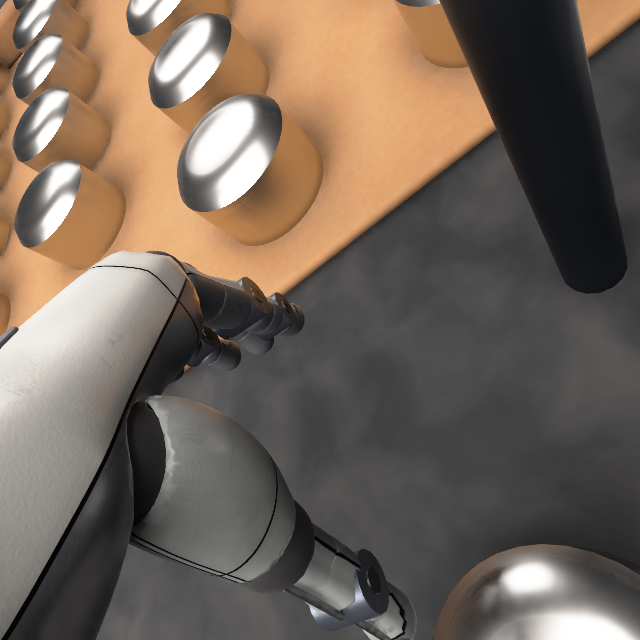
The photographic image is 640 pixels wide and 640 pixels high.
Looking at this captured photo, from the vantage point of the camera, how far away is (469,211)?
0.289 m

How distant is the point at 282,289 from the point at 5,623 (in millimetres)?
280

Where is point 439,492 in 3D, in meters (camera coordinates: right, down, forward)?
(0.056, 0.081, 0.244)

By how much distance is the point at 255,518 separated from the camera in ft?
0.345

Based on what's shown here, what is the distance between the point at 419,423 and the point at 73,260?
354mm

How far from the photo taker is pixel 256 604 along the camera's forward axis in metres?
0.276

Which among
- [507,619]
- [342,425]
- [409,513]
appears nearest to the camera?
[507,619]

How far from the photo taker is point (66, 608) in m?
0.070

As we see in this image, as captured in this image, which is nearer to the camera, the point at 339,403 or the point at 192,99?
the point at 339,403

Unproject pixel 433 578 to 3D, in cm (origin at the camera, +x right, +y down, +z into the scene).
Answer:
(5.1, 11.5, 23.2)

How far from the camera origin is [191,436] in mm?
97

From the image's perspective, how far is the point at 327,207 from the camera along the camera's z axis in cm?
33.6

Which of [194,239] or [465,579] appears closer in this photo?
[465,579]

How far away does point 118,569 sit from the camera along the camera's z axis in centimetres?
8.3

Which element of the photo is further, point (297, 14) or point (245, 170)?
point (297, 14)

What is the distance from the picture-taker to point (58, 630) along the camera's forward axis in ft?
0.226

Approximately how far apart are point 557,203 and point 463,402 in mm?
110

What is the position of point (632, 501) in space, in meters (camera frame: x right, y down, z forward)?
(0.121, 0.071, 0.203)

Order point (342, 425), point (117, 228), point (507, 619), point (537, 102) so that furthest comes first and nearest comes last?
point (117, 228)
point (342, 425)
point (507, 619)
point (537, 102)

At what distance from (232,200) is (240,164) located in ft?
0.071

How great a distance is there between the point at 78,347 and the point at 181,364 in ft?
0.102

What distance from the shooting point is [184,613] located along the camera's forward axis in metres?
0.298
